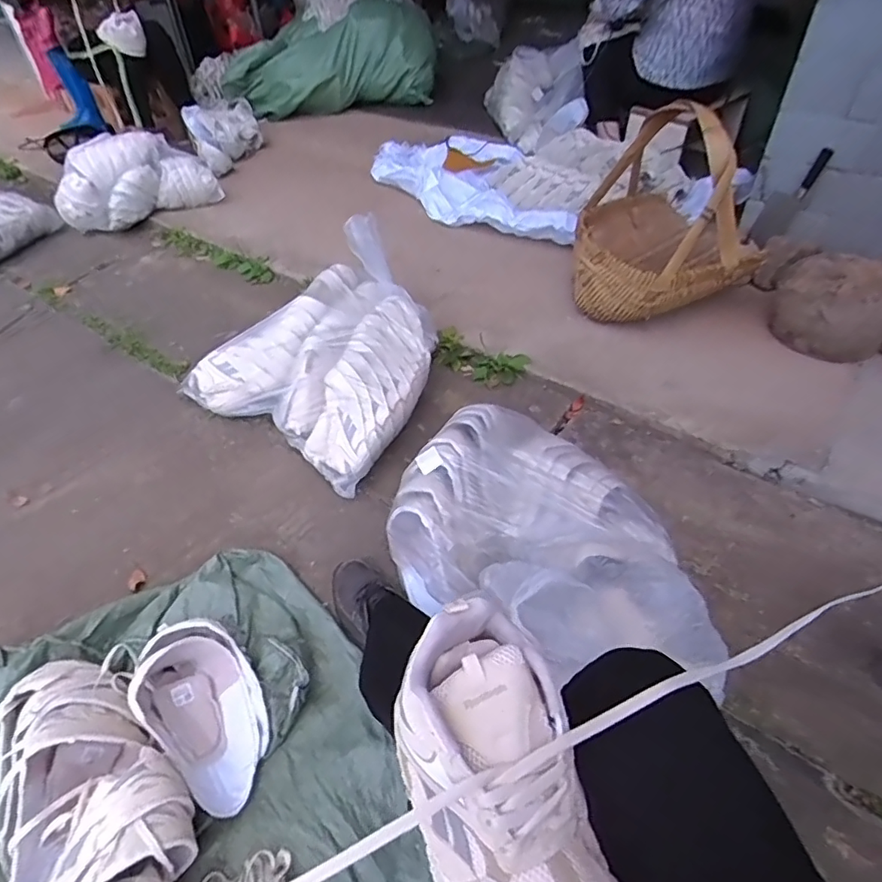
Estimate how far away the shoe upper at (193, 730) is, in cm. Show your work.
Edges: (145, 645), (251, 792)
True size: about 25.3 cm
Apparent size = sqrt((251 - 145)^2 + (792 - 645)^2) = 181 px
Focal length: about 560 px
Distance from the camera = focal length * true size / apparent size = 560 * 25.3 / 181 = 78.3 cm
